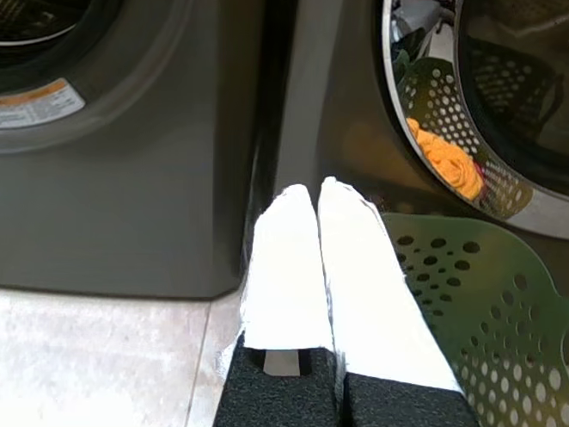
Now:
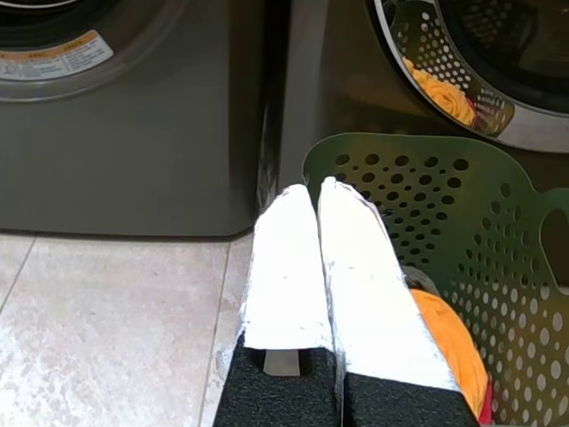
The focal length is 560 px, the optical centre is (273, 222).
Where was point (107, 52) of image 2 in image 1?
[78, 103]
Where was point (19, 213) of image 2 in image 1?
out of view
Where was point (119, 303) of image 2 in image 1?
[84, 372]
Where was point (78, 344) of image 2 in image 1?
[34, 422]
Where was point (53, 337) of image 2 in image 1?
[8, 410]
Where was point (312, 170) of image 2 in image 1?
hidden
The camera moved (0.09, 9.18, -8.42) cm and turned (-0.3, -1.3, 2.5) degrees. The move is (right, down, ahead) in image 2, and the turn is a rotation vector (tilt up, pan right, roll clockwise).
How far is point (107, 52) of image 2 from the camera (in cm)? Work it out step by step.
Match in image 1: (78, 103)
Lens distortion: small
Without the rotation = (78, 103) rotated by (0.3, 1.3, -2.5) degrees = (87, 109)
Disparity in y = 109 - 52 = 57 px
Pixels from centre = 109 - 222 = -113 px
Depth = (focal length * move down - pixels from centre * move ahead) / disparity = (560 * 9.18 - (-113) * (-8.42)) / 57 = (5140.8 - 951.46) / 57 = 4189.34 / 57 = 73.5 cm
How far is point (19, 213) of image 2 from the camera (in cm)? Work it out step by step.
Match in image 1: out of view, so can't triangulate
Depth: about 91.2 cm
